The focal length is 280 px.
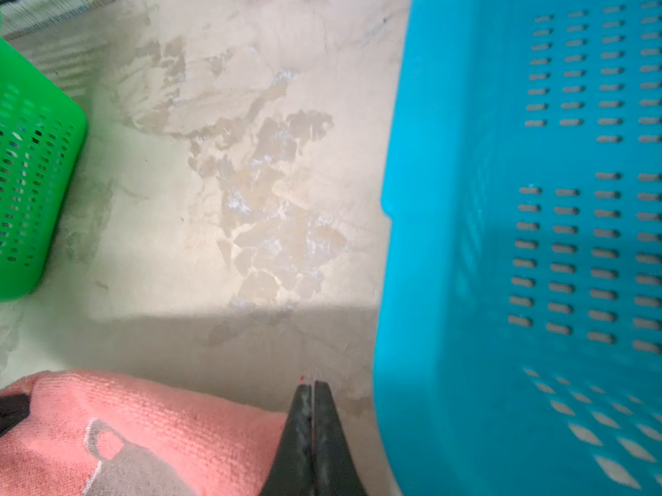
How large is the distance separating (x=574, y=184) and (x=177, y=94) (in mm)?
303

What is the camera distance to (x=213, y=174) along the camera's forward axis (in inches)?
8.60

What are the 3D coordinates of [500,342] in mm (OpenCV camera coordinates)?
(80, 42, 140)

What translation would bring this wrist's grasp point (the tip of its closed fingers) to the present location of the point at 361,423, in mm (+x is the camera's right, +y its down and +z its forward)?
(24, 40, 60)

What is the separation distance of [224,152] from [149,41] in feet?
0.59

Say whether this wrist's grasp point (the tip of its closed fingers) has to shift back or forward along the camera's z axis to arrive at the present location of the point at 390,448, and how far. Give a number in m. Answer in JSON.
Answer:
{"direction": "back", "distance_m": 0.039}

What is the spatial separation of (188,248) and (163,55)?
0.20m

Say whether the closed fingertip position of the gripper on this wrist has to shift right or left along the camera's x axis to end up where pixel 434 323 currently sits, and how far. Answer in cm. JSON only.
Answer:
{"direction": "right", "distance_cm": 2.9}

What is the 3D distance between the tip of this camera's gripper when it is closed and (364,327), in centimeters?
7.5

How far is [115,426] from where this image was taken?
0.502 feet

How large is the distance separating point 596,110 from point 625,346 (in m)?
0.11

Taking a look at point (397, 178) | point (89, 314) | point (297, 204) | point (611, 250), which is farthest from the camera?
point (89, 314)

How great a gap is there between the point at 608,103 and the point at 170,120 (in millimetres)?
306

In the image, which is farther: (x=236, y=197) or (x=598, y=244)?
(x=236, y=197)

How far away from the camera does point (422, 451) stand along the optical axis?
54 mm

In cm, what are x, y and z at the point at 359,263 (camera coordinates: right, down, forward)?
(1.7, 0.9, 17.2)

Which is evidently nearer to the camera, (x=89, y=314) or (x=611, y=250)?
(x=611, y=250)

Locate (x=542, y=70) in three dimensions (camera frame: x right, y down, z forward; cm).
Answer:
(11.6, -9.2, 16.2)

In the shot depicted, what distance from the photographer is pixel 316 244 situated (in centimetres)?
18.2

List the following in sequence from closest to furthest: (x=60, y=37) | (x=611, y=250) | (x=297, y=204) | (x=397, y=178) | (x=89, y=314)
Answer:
(x=397, y=178) → (x=611, y=250) → (x=297, y=204) → (x=89, y=314) → (x=60, y=37)

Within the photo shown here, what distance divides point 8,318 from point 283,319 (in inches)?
11.94

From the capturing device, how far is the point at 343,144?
0.628 ft

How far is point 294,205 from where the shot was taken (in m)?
0.19

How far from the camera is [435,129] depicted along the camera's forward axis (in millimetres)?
66

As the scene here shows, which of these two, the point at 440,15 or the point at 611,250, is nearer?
the point at 440,15

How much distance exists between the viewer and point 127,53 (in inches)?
11.34

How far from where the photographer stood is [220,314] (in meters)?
0.19
